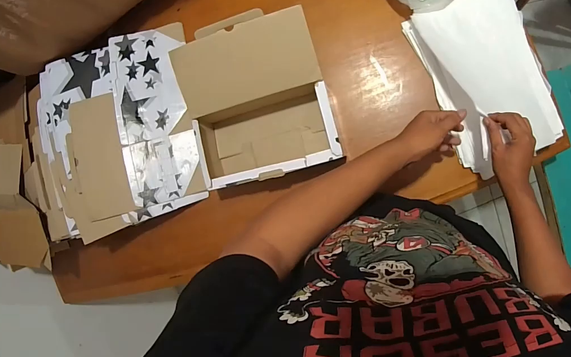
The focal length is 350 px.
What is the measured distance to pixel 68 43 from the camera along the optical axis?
711mm

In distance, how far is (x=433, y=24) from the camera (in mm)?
604

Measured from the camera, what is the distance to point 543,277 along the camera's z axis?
387 millimetres

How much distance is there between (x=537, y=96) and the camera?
1.843ft

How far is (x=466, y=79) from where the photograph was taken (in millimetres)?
590

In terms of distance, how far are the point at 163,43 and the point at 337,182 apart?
1.972ft

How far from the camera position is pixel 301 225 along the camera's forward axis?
40.9 cm

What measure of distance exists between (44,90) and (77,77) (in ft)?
0.37

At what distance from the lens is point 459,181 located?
0.66m

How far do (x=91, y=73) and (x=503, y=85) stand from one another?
92.8cm

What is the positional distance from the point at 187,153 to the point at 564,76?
3.263ft

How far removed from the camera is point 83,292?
94.2cm

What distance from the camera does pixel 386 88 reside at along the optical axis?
0.68 m

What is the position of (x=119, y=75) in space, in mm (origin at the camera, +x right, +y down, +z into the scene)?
(-410, -229, 746)

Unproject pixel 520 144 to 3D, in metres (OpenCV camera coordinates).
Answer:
(0.374, -0.046, 0.466)

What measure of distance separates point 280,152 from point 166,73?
0.34 meters

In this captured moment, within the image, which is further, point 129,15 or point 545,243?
point 129,15

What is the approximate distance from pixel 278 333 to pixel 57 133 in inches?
29.29

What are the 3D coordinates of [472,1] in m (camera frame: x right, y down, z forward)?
(0.384, -0.370, 0.584)
